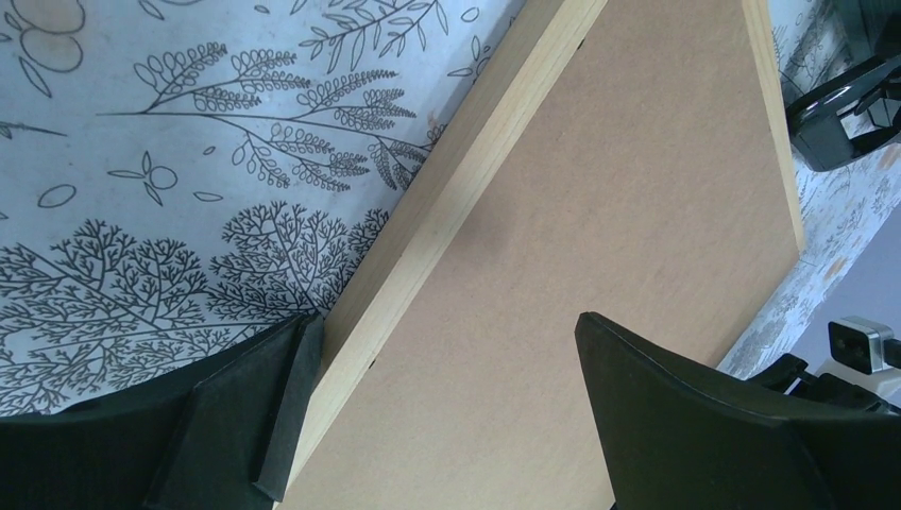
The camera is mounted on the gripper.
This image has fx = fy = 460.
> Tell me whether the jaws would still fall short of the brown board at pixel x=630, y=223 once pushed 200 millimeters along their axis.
no
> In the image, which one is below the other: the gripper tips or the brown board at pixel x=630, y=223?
the gripper tips
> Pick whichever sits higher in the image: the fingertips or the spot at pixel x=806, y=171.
the spot at pixel x=806, y=171
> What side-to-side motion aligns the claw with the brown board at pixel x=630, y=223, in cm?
right by 8.7
